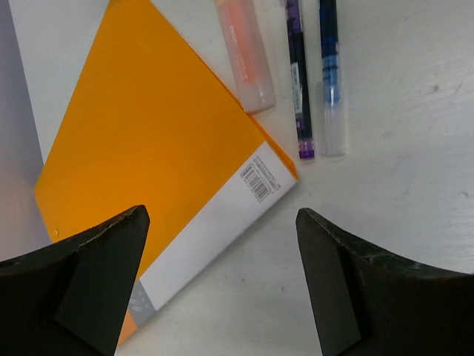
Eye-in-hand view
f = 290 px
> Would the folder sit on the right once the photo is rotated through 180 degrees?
yes
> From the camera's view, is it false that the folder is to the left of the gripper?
no
